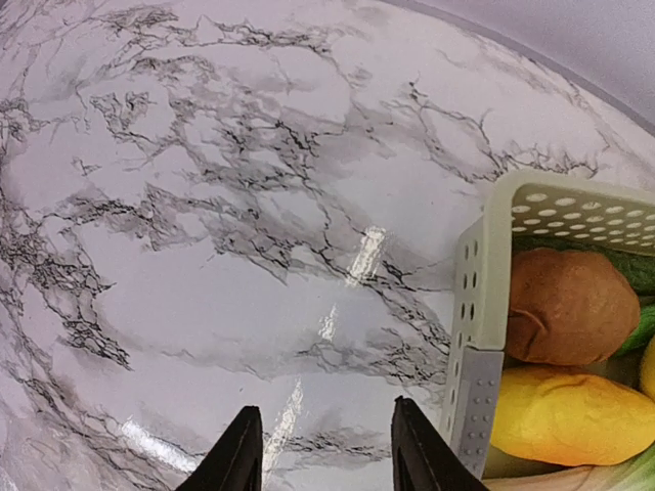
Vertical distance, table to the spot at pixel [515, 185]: 8.5 cm
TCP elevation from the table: 9.7 cm
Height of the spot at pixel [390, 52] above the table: 0.0 cm
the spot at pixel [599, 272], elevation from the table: 7.2 cm
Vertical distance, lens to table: 19.8 cm
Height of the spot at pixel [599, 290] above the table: 7.4 cm
